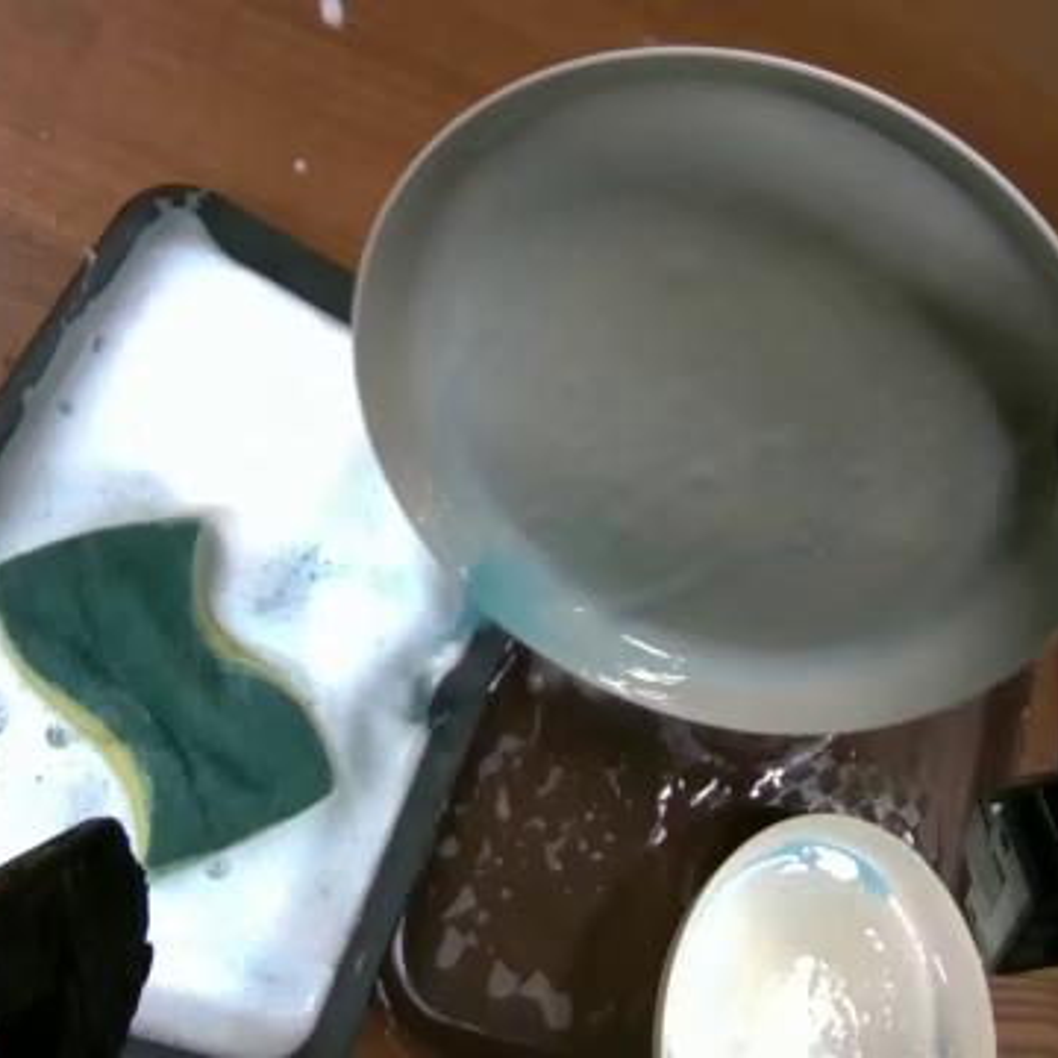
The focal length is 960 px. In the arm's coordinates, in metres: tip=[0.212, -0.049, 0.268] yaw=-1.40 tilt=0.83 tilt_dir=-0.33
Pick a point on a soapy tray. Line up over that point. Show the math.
Soapy tray: pixel (271, 386)
Going straight down, the gripper lands at: (267, 798)
Error right in the image ≈ -0.010 m
Error up in the image ≈ 0.149 m
Image right, in the arm's axes = (cos(yaw), sin(yaw)) = (cos(-1.40), sin(-1.40)) = (0.170, -0.985)
Image up, in the arm's axes = (-sin(yaw), cos(yaw)) = (0.985, 0.170)
Move = error right × image right + error up × image up = -0.010 × (0.170, -0.985) + 0.149 × (0.985, 0.170) = (0.145, 0.035) m
New position = tip + move = (0.212, -0.049) + (0.145, 0.035) = (0.357, -0.014) m
Length of the move = √(0.145² + 0.035²) = 0.149 m
Lined up already (within 0.02 m)? 0.149 ≥ 0.02, so no
